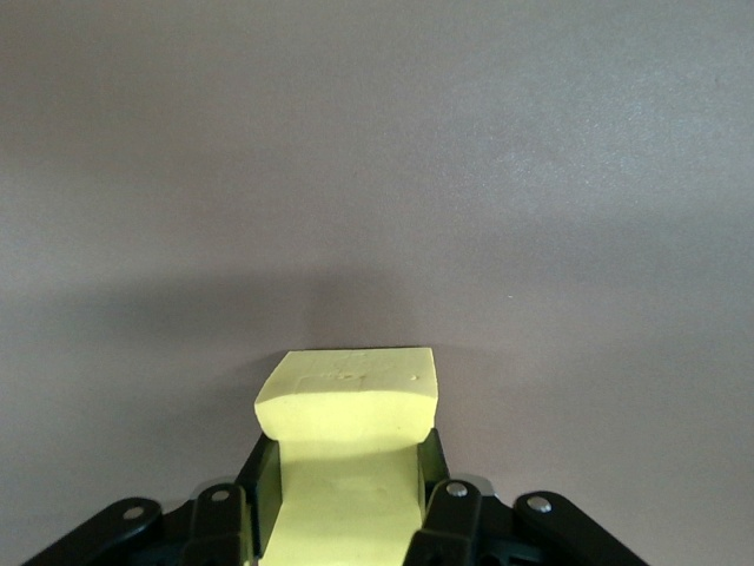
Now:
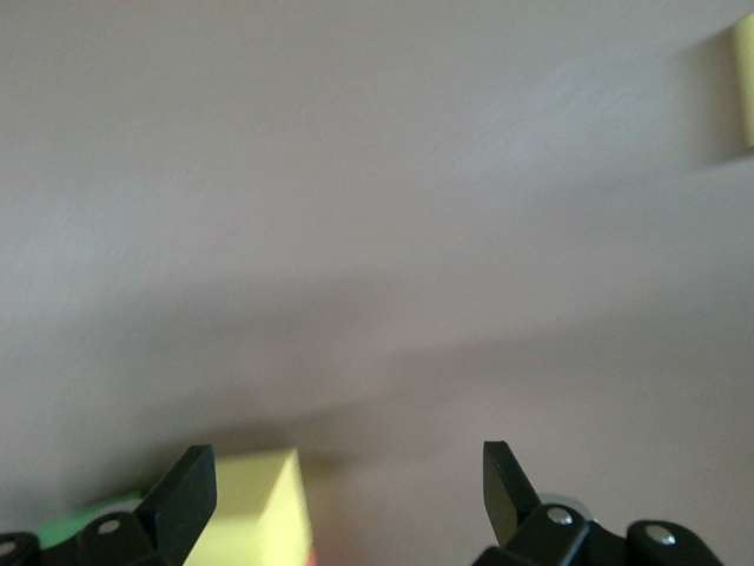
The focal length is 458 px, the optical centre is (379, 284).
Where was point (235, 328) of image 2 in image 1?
[376, 232]
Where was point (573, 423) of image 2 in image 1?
out of view
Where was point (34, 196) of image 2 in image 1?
[151, 40]
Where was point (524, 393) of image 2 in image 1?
[719, 352]
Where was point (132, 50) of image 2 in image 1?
out of view
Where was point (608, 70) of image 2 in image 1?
out of view
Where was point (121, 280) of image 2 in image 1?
[244, 157]
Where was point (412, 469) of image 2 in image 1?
[566, 432]
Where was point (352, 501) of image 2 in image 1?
[486, 464]
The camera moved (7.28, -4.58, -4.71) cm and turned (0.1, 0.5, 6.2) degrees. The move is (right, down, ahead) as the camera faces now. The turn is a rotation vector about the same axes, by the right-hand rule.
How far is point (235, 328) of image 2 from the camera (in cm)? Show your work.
In image 1: (376, 232)
Lens distortion: small
With the camera's turn undone = (376, 232) rotated by (-0.1, -0.5, -6.2) degrees = (366, 234)
Disparity in x = 366 - 235 = 131 px
Pixels from centre = 366 - 379 = -13 px
Depth = (focal length · move right - pixels from centre · move ahead) / disparity = (458 · 7.28 - (-13) · (-4.71)) / 131 = (3334.24 - 61.23) / 131 = 3273.01 / 131 = 25.0 cm
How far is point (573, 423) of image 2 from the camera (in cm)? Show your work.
In image 1: out of view, so can't triangulate
Depth by eye ≈ 25.3 cm
